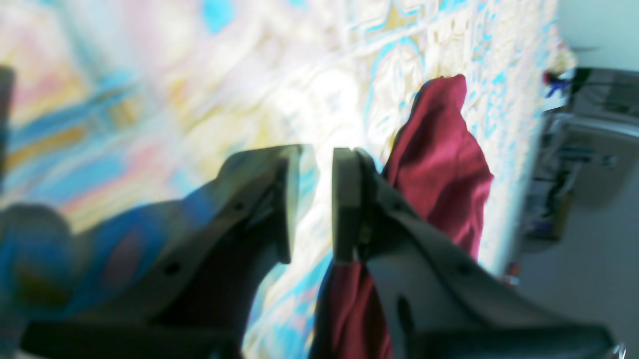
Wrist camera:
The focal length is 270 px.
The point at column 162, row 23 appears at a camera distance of 0.076 m.
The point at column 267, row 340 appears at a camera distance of 0.130 m.
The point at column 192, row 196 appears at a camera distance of 0.092 m.
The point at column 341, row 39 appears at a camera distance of 0.124 m.
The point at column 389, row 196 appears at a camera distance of 0.088 m.
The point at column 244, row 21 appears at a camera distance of 0.092 m.
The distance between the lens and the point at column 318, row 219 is 0.139 m.
